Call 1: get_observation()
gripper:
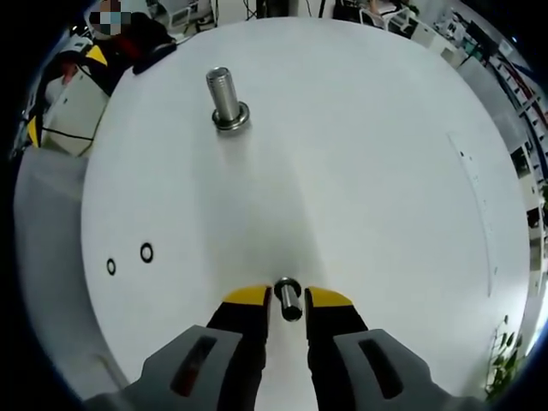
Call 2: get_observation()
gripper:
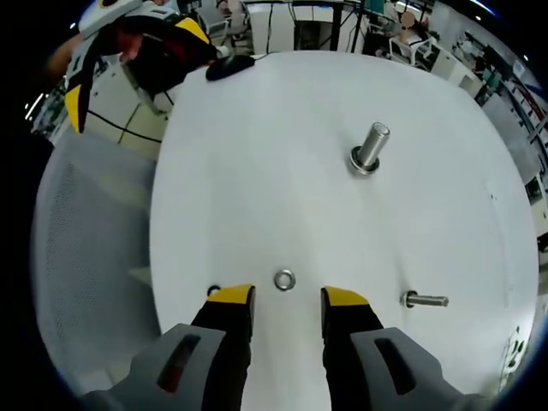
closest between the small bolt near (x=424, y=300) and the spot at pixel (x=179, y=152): the small bolt near (x=424, y=300)
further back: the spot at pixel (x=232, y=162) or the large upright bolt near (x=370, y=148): the spot at pixel (x=232, y=162)
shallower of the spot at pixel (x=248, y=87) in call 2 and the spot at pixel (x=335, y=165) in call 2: the spot at pixel (x=335, y=165) in call 2
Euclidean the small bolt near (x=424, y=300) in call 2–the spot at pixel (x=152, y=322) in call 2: 0.287 m
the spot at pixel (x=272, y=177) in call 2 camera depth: 0.193 m
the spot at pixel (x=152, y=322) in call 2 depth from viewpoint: 0.145 m
